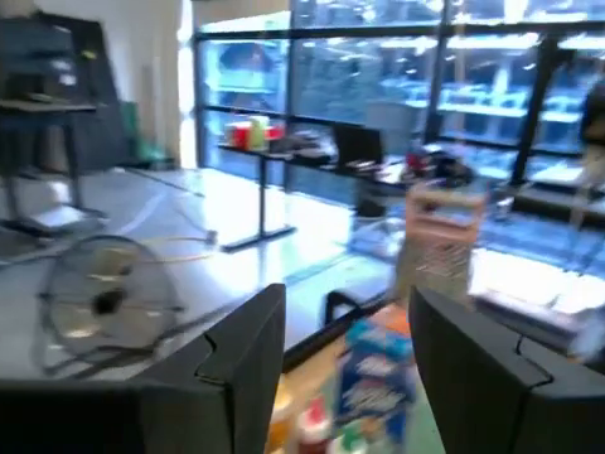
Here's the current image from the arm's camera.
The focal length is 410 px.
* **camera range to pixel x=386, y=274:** 284.6 centimetres.
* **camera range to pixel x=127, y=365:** 169.4 centimetres.
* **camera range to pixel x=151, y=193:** 412.8 centimetres.
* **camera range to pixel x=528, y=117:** 105.9 centimetres.
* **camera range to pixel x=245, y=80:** 440.0 centimetres.
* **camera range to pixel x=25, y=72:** 275.5 centimetres.
